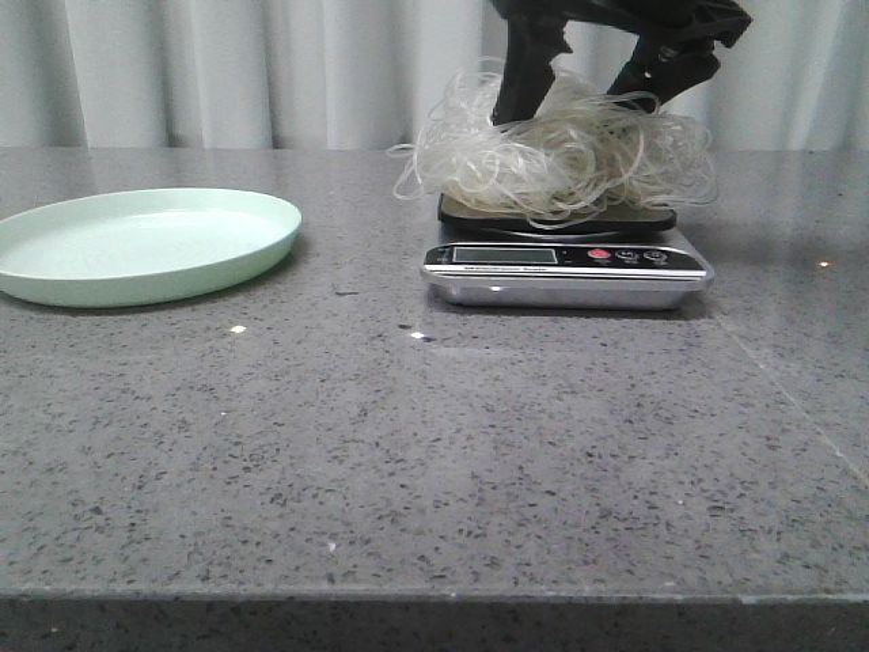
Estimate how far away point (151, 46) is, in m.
0.754
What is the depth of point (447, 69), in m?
0.732
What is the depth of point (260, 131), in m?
0.768
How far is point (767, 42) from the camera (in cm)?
78.1
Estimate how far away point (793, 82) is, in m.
0.755
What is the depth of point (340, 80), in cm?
73.5
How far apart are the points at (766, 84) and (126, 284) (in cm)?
76.6
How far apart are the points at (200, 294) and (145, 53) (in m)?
0.528
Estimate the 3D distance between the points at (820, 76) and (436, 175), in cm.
57.4
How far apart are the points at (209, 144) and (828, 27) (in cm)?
68.8
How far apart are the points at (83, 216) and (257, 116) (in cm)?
34.3
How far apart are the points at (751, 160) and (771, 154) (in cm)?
2.5
